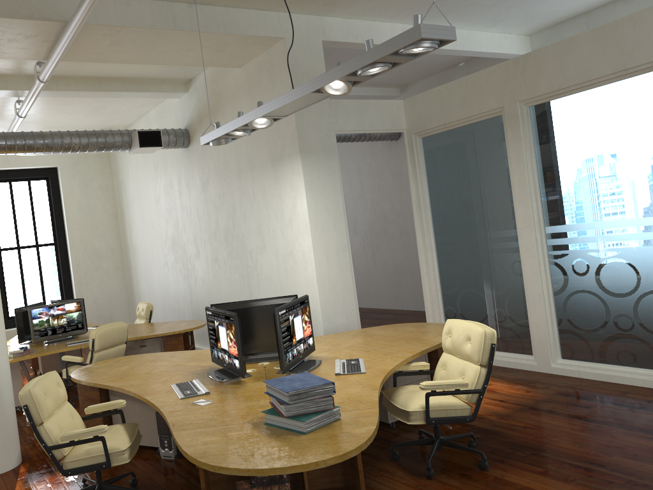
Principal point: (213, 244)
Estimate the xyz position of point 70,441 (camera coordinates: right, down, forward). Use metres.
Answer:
(-0.99, 1.36, 3.93)

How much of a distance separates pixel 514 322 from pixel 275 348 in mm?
3198

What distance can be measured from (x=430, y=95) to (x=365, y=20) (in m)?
1.26

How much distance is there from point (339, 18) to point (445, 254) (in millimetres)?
3265

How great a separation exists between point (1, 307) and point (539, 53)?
19.6 ft

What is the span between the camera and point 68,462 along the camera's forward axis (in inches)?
156

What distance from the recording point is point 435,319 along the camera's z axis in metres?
7.39

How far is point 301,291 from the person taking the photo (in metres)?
6.90

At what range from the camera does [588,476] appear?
374 cm

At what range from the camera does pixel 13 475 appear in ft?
16.8

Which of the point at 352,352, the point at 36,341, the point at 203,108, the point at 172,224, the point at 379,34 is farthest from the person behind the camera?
the point at 172,224

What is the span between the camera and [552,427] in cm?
464

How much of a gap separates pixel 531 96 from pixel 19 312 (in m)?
6.99

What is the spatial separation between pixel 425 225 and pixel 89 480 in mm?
5216

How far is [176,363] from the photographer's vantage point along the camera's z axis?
5.47m

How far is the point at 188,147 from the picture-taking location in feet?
30.2

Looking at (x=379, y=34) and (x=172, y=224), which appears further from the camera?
(x=172, y=224)

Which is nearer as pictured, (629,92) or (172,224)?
(629,92)

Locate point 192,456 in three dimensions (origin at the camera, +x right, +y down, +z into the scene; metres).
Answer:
(-0.11, 1.12, 2.99)

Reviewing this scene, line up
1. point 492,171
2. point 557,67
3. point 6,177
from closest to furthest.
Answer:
point 557,67
point 492,171
point 6,177

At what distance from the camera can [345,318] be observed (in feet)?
22.3

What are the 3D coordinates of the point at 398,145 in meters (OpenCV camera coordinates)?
(3.72, -2.01, 11.36)

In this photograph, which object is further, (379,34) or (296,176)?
(379,34)
